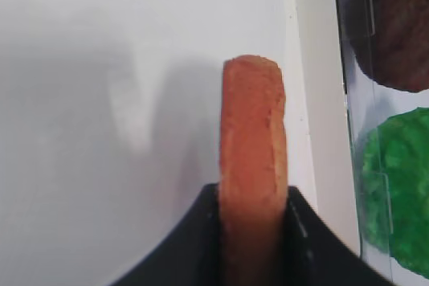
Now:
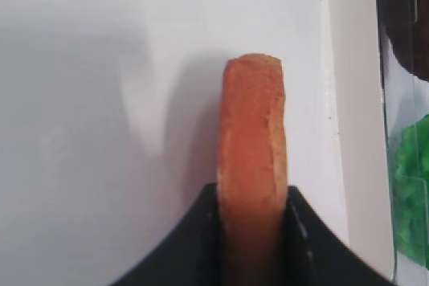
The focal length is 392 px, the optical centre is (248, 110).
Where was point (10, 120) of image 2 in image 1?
[20, 119]
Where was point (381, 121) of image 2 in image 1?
[344, 121]
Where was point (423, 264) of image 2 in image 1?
[388, 252]
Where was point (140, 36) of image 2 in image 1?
[130, 48]
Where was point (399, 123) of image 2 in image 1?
[366, 125]
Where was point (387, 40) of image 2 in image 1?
[351, 51]
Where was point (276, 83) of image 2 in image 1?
moved
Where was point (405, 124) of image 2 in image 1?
[371, 127]
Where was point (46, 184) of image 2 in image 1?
[49, 173]
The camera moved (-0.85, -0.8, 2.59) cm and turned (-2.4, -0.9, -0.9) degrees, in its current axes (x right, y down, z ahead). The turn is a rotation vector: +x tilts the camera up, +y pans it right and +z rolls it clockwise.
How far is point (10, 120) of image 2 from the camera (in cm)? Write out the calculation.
In image 1: (20, 119)
Lens distortion: small
With the camera's turn undone = (20, 119) rotated by (2.4, 0.9, 0.9) degrees = (28, 99)
Disparity in y = 99 - 120 = -21 px
Pixels from centre = 99 - 110 = -11 px
Depth = (focal length * move down - pixels from centre * move ahead) / disparity = (392 * (-0.8) - (-11) * 2.59) / (-21) = (-313.6 - (-28.49)) / (-21) = -285.11 / (-21) = 13.6 cm
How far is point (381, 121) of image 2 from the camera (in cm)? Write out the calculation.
In image 1: (344, 121)
Lens distortion: small
With the camera's turn undone = (344, 121) rotated by (2.4, 0.9, 0.9) degrees = (350, 106)
Disparity in x = 350 - 381 = -31 px
Pixels from centre = 350 - 248 = 102 px
Depth = (focal length * move right - pixels from centre * move ahead) / disparity = (392 * (-0.85) - 102 * 2.59) / (-31) = (-333.2 - 264.18) / (-31) = -597.38 / (-31) = 19.3 cm
